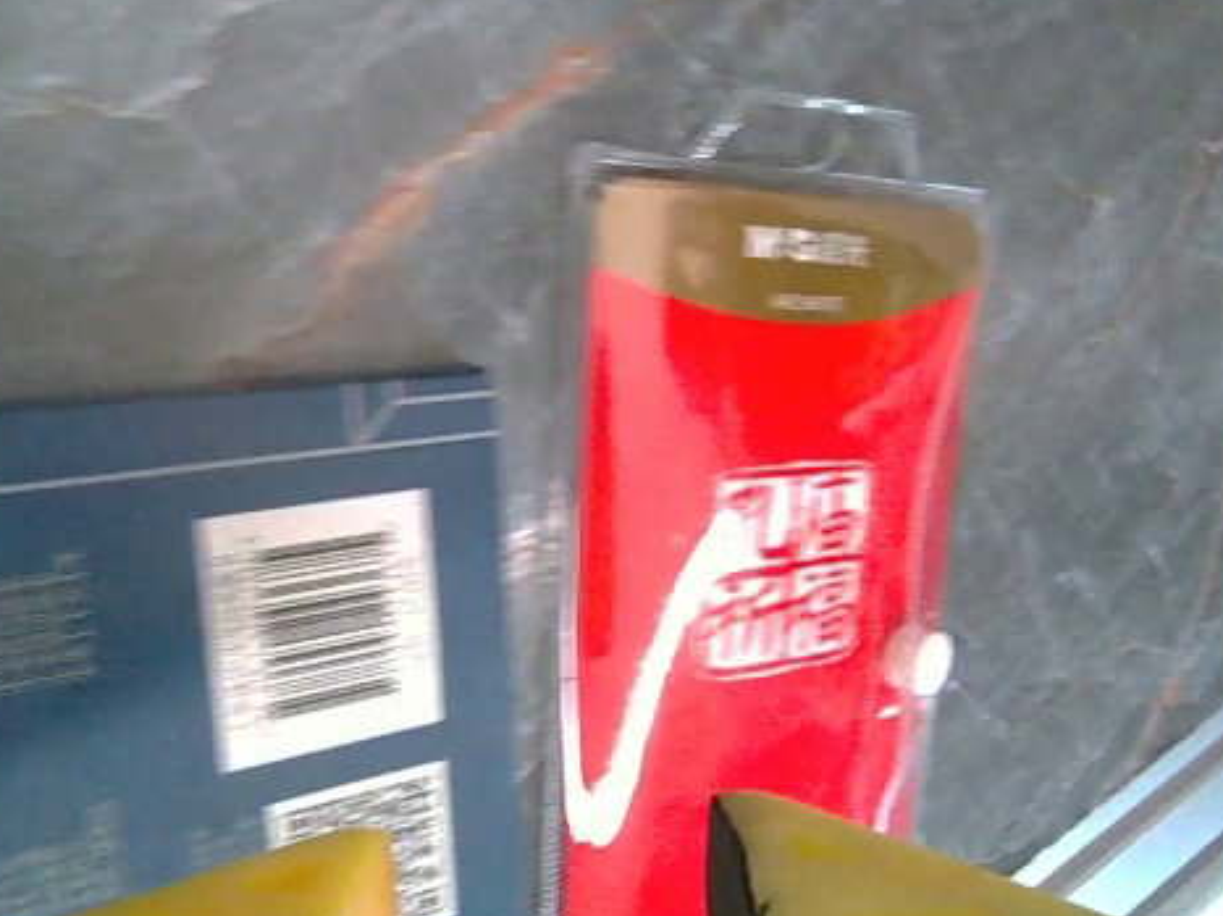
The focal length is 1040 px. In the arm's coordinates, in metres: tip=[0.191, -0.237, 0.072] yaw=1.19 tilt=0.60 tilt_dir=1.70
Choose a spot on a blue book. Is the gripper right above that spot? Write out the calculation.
Blue book: at (53, 704)
Spot straight below the gripper: (356, 676)
Gap right in the image ≈ -0.036 m
Gap up in the image ≈ 0.004 m
Image right, in the arm's axes = (cos(yaw), sin(yaw)) = (cos(1.19), sin(1.19)) = (0.372, 0.928)
Image up, in the arm's axes = (-sin(yaw), cos(yaw)) = (-0.928, 0.372)
Move = gap right × image right + gap up × image up = -0.036 × (0.372, 0.928) + 0.004 × (-0.928, 0.372) = (-0.017, -0.032) m
Target = tip + move = (0.191, -0.237) + (-0.017, -0.032) = (0.174, -0.269) m
Distance to move = √((-0.017)² + (-0.032)²) = 0.036 m
Lined up (within 0.02 m)? 0.036 ≥ 0.02, so no
